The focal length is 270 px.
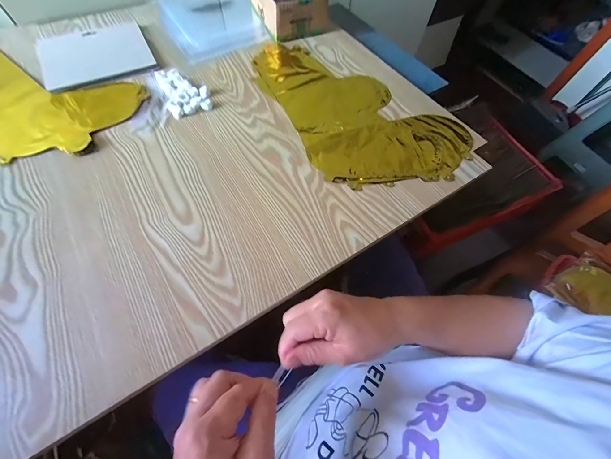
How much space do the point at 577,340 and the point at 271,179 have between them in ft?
1.292

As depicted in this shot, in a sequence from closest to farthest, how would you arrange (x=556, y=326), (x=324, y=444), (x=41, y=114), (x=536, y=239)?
(x=556, y=326)
(x=324, y=444)
(x=41, y=114)
(x=536, y=239)

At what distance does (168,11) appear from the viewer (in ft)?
2.163

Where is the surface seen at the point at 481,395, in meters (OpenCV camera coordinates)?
(0.152, 0.143, 0.231)

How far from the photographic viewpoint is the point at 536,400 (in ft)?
0.681

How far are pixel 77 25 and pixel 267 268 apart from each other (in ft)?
2.423

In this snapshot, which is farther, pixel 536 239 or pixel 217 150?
pixel 536 239

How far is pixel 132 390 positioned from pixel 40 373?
4.04 inches

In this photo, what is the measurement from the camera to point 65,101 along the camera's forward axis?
48.5 cm

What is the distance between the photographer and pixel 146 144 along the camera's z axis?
449mm

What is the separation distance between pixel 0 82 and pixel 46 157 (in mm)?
243

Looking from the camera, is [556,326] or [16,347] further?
[16,347]

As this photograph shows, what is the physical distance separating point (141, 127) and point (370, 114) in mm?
411

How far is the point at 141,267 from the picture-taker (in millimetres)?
348

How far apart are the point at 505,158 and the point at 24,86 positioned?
1237 mm

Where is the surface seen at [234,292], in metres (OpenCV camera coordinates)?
(-0.088, 0.078, 0.333)

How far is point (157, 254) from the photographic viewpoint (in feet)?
1.167

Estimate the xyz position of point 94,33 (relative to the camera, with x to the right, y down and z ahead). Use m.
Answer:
(-0.460, -0.428, 0.584)

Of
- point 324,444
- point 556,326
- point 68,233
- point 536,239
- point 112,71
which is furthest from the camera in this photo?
point 536,239

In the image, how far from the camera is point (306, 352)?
0.251 metres

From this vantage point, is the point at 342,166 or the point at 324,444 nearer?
the point at 324,444

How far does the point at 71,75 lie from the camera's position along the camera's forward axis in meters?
0.524

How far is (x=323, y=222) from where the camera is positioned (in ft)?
1.263
